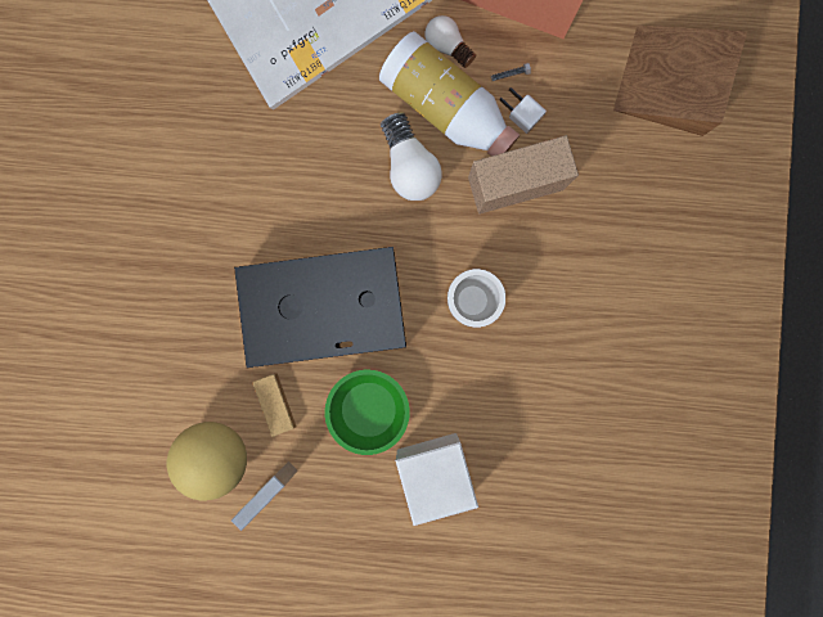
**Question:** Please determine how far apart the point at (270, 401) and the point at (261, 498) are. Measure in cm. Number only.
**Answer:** 9

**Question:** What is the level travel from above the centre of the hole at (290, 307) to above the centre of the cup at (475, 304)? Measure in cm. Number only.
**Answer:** 16

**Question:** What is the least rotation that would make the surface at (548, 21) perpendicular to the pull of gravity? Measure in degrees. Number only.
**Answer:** 90

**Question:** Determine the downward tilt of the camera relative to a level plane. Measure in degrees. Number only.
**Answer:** 88

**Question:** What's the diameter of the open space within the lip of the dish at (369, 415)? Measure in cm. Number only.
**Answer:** 7

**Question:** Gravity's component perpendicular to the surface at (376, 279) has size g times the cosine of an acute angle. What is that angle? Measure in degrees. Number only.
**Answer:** 0

